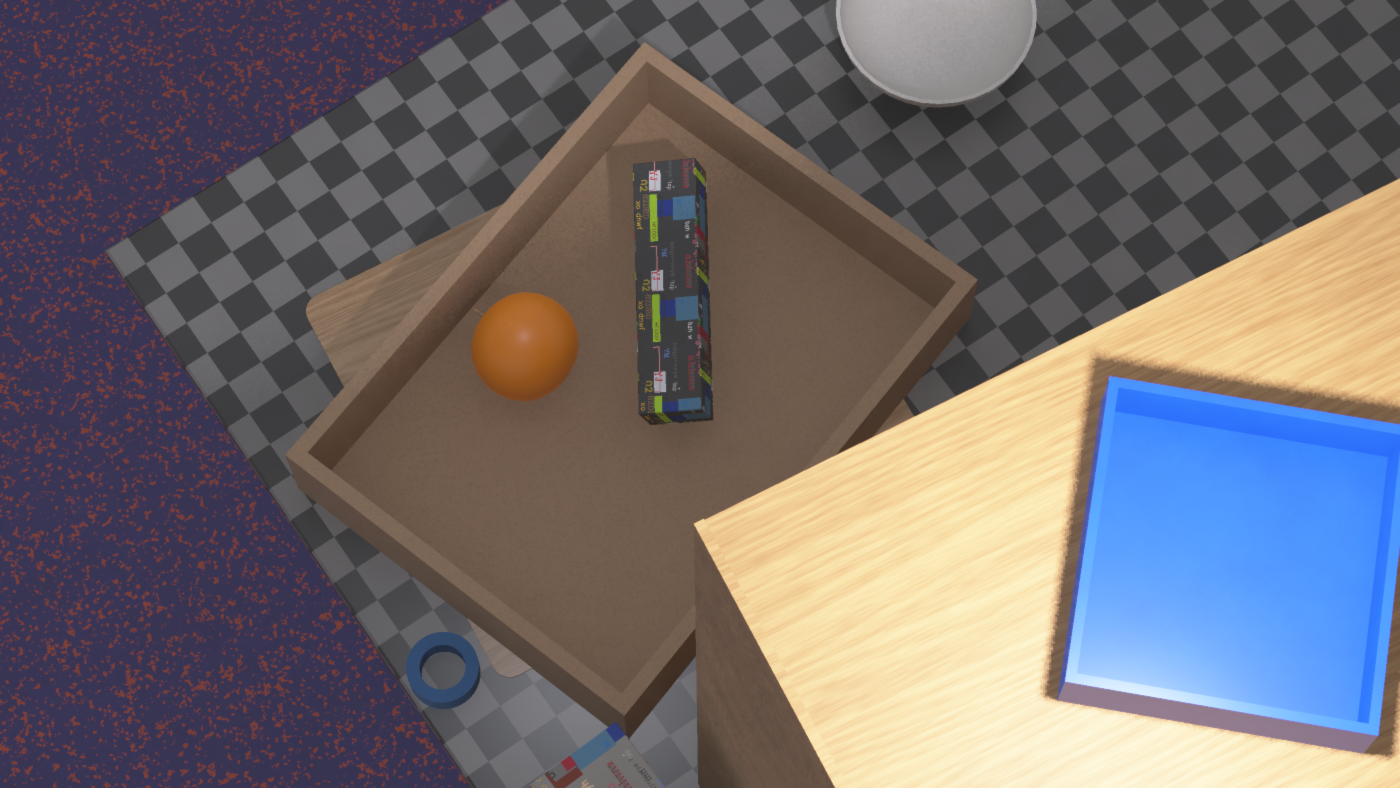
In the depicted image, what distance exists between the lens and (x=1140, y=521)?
5.473ft

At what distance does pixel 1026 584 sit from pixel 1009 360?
70.0 cm

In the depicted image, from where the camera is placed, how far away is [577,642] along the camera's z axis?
2275mm

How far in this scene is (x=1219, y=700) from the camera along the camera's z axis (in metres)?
1.60

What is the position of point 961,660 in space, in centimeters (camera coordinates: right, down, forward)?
(13.3, 13.5, 164.7)

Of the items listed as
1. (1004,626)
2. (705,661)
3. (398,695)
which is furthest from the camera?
(398,695)

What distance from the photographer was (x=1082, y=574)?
5.320 ft

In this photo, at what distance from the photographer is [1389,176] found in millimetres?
2395

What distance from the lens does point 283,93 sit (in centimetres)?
323.7

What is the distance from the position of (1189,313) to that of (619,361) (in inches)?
27.94

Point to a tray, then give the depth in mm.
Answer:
(1236, 566), 1660 mm

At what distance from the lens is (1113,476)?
1676 millimetres

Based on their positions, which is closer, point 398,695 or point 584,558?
point 584,558

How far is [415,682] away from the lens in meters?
2.25

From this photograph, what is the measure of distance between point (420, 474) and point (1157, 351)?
75.9 cm

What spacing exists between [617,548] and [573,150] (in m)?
0.29

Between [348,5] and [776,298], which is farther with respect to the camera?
[348,5]

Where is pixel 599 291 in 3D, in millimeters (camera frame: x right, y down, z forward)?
(-73, -75, 2363)
